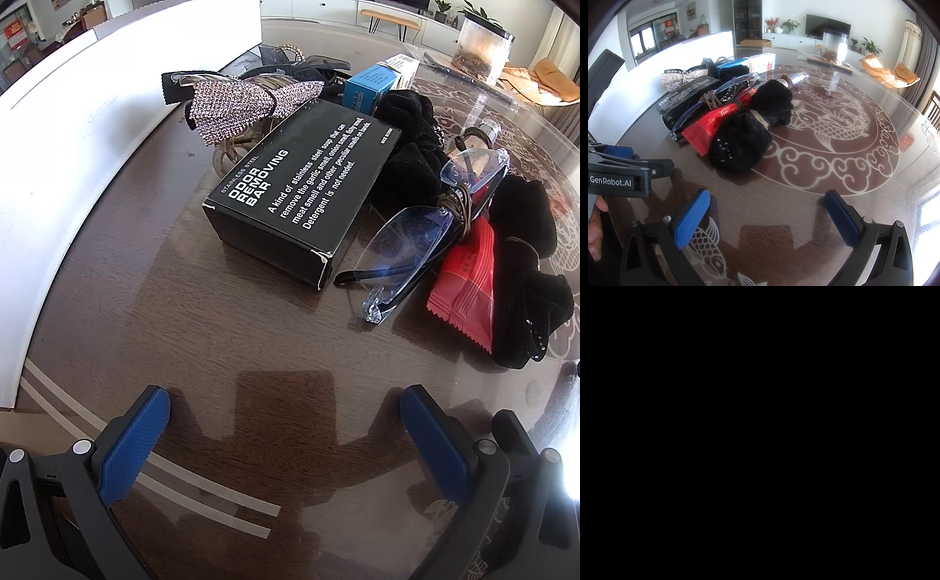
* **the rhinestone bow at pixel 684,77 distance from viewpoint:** 7 inches
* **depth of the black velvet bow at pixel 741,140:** 4 inches
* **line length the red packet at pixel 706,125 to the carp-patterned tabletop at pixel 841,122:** 7 inches
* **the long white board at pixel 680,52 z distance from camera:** 8 inches
